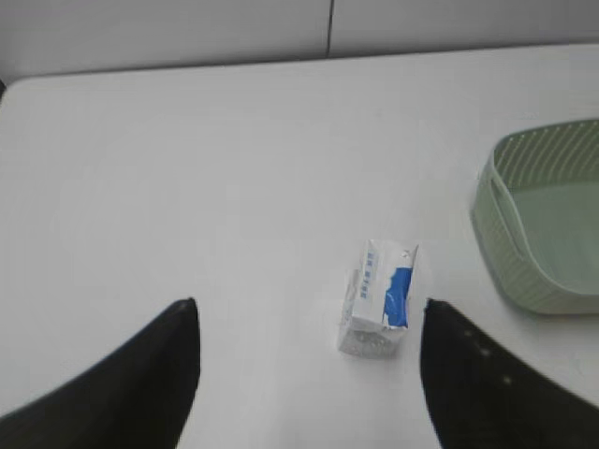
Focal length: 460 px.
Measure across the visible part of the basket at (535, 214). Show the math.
Real size ≈ 15.6 cm
Edges: (535, 129), (535, 311)
Size in the image = 311 - 129 = 182 px
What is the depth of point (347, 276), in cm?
43.5
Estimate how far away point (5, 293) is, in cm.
42.5
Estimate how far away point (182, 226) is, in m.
0.46
